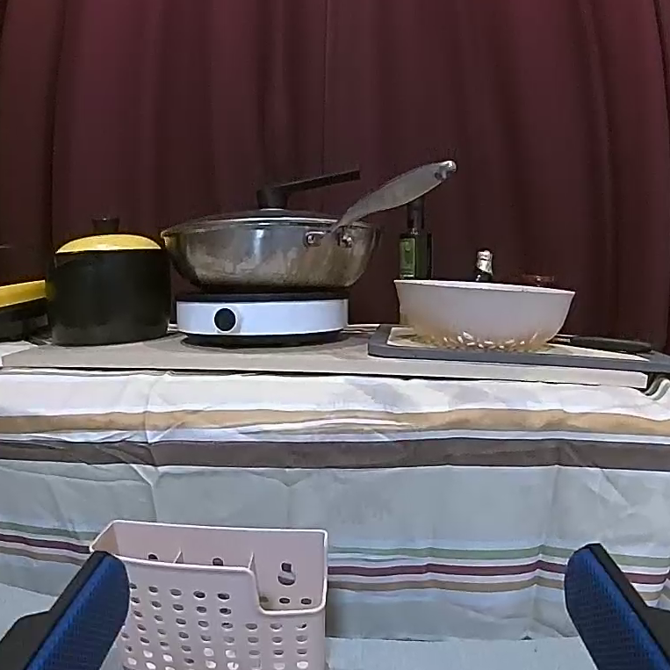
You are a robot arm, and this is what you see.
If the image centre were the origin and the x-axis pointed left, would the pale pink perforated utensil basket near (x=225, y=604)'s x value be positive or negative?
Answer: positive
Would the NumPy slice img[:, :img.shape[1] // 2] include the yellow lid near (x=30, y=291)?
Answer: yes
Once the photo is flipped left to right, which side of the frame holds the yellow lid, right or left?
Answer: right
